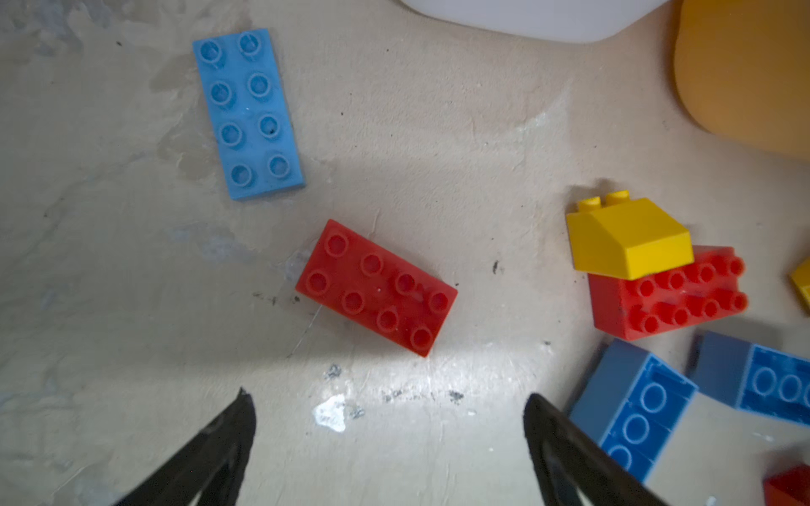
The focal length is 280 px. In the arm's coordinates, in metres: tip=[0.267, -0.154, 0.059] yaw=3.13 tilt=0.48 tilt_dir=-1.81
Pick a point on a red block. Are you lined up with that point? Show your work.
Red block: at (355, 276)
Spot straight below the gripper: (375, 353)
Gap right in the picture ≈ -0.009 m
Gap up in the picture ≈ 0.038 m
Picture right, in the arm's axes = (cos(yaw), sin(yaw)) = (cos(3.13), sin(3.13)) = (-1.000, 0.012)
Picture up, in the arm's axes = (-sin(yaw), cos(yaw)) = (-0.012, -1.000)
Move = gap right · picture right + gap up · picture up = -0.009 · (-1.000, 0.012) + 0.038 · (-0.012, -1.000) = (0.009, -0.038) m
Goal = tip + move = (0.267, -0.154) + (0.009, -0.038) = (0.276, -0.192) m
Length of the move = √(0.009² + (-0.038)²) = 0.039 m
Lined up (within 0.02 m)? 0.039 ≥ 0.02, so no
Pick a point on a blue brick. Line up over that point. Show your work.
Blue brick: at (237, 69)
Spot straight below the gripper: (375, 353)
Gap right in the picture ≈ -0.059 m
Gap up in the picture ≈ 0.120 m
Picture right, in the arm's axes = (cos(yaw), sin(yaw)) = (cos(3.13), sin(3.13)) = (-1.000, 0.012)
Picture up, in the arm's axes = (-sin(yaw), cos(yaw)) = (-0.012, -1.000)
Move = gap right · picture right + gap up · picture up = -0.059 · (-1.000, 0.012) + 0.120 · (-0.012, -1.000) = (0.058, -0.121) m
Goal = tip + move = (0.267, -0.154) + (0.058, -0.121) = (0.325, -0.275) m
Length of the move = √(0.058² + (-0.121)²) = 0.134 m
Lined up to begin with (within 0.02 m)? 0.134 ≥ 0.02, so no
